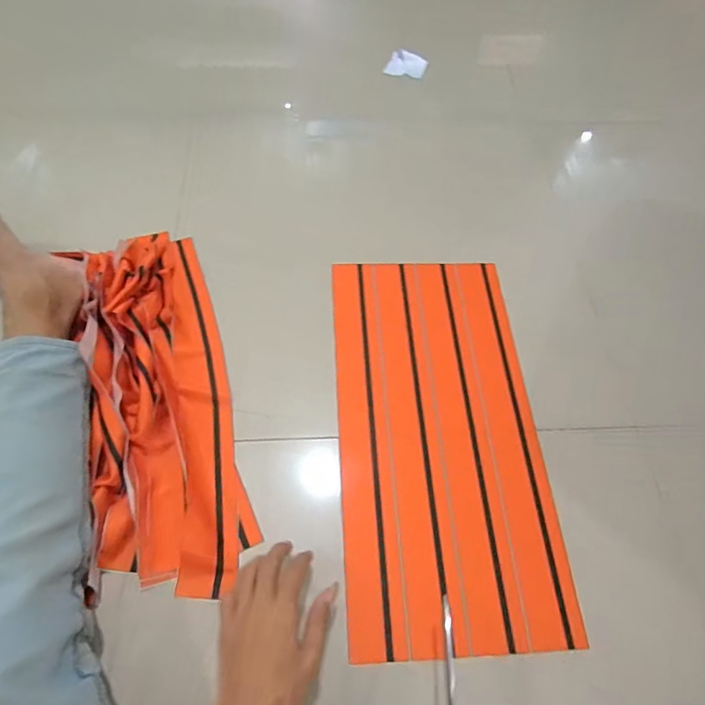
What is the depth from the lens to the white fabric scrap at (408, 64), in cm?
98.2
